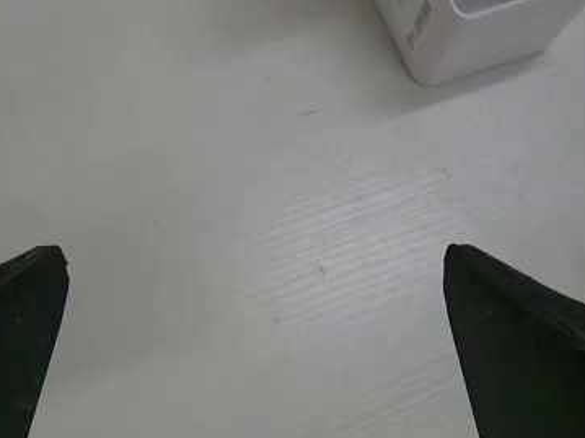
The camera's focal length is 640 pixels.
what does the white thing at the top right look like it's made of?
probably plastic
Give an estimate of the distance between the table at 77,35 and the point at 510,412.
About 320 mm, straight-line.
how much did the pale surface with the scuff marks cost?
can't tell from a photo
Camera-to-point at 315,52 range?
Around 362 mm.
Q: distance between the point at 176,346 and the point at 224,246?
Roughly 54 mm in a straight line.
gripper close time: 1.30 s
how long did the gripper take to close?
The gripper took 1.30 s to close.
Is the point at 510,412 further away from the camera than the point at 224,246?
nope
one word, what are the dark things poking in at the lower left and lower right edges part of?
gripper
